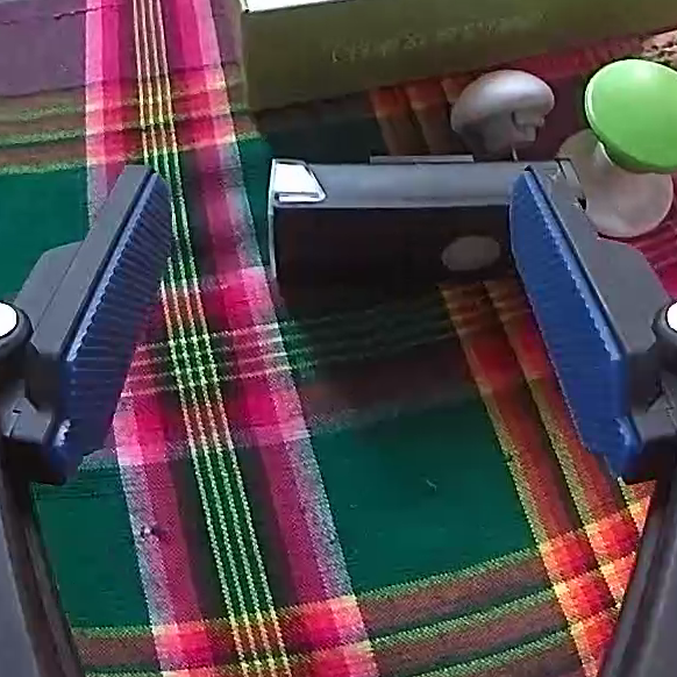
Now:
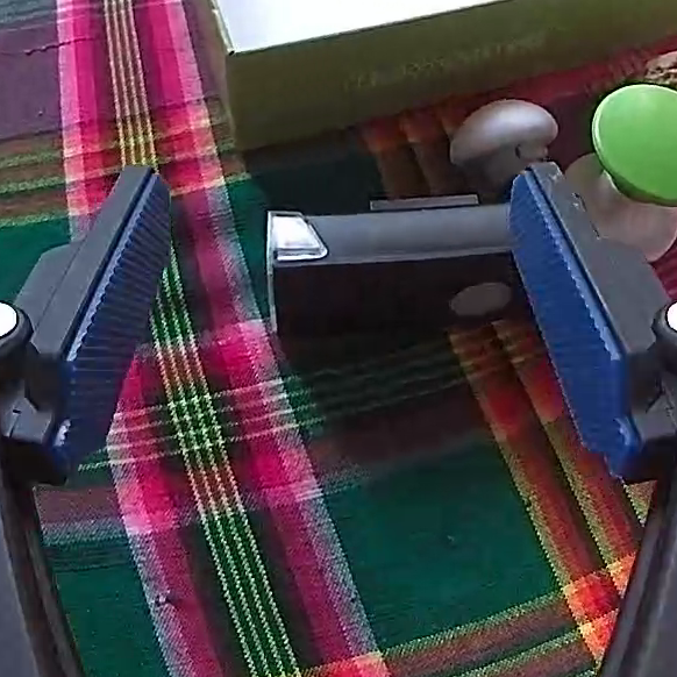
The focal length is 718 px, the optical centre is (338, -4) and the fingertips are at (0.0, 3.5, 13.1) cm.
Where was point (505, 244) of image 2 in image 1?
[495, 203]
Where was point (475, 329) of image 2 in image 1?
[467, 286]
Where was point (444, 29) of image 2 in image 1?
[452, 1]
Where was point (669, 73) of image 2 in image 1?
[664, 51]
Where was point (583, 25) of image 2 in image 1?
[586, 6]
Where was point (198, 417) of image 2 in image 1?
[195, 355]
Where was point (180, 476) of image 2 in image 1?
[175, 411]
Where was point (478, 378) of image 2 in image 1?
[467, 333]
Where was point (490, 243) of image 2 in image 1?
[481, 197]
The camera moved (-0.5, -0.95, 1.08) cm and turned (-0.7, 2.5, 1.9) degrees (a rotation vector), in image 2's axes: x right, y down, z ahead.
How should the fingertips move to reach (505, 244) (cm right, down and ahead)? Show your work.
In image 1: (495, 203)
Lens distortion: too large to triangulate
Depth ≈ 12.9 cm
Right of the camera ≈ 3.2 cm
Down from the camera ≈ 4.7 cm
From the fingertips = (right, down, depth) - fingertips = (3.2, 4.7, 12.9) - (0.0, 3.5, 13.1) = (3.2, 1.2, -0.2) cm
Would the fingertips close on that exact spot? maybe
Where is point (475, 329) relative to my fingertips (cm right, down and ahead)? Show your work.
In image 1: (467, 286)
Lens distortion: too large to triangulate
Depth ≈ 14.3 cm
Right of the camera ≈ 3.0 cm
Down from the camera ≈ 7.3 cm
From the fingertips = (right, down, depth) - fingertips = (3.0, 7.3, 14.3) - (0.0, 3.5, 13.1) = (3.0, 3.8, 1.2) cm
Would the fingertips close on that exact spot? no
